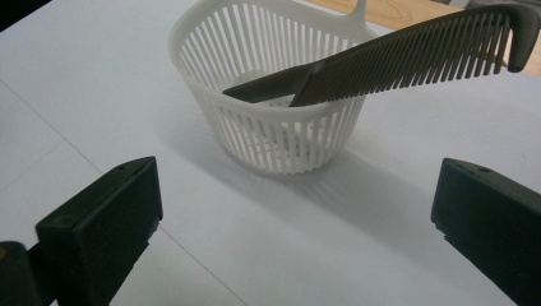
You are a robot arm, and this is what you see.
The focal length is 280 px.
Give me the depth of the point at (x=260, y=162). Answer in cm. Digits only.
21.5
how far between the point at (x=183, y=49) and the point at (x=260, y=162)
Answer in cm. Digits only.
10.0
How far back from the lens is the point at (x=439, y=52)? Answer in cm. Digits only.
11.6
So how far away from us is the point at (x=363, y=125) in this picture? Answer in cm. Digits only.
24.6
